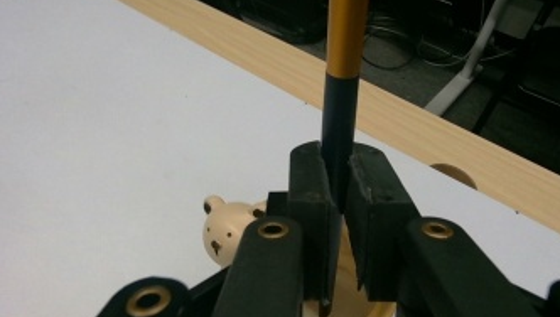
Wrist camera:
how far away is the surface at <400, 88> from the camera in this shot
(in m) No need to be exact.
1.48m
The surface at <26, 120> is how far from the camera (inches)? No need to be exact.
12in
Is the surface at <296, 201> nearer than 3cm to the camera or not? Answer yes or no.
No
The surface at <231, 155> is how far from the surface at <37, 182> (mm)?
139mm
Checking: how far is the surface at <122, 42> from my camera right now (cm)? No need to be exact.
41cm
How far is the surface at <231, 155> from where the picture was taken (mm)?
300mm
